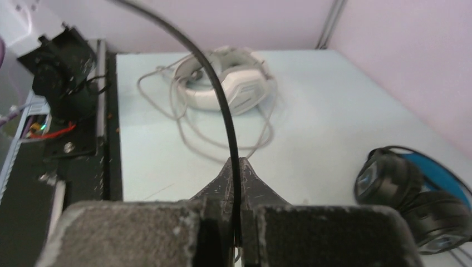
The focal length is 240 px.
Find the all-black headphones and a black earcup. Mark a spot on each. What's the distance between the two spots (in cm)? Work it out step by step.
All-black headphones: pixel (403, 181), depth ≈ 32.3 cm
Black earcup: pixel (436, 213), depth ≈ 29.9 cm
Difference in the image plane ≈ 4.5 cm
Depth difference = 32.3 - 29.9 = 2.4 cm
Straight-line distance = √(difference in the image plane² + depth difference²) = √(4.5² + 2.4²) = 5.1 cm
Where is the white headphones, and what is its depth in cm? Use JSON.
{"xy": [245, 76], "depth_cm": 44.5}
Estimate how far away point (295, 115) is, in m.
0.542
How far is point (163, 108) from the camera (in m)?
0.490
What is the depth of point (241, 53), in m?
0.511
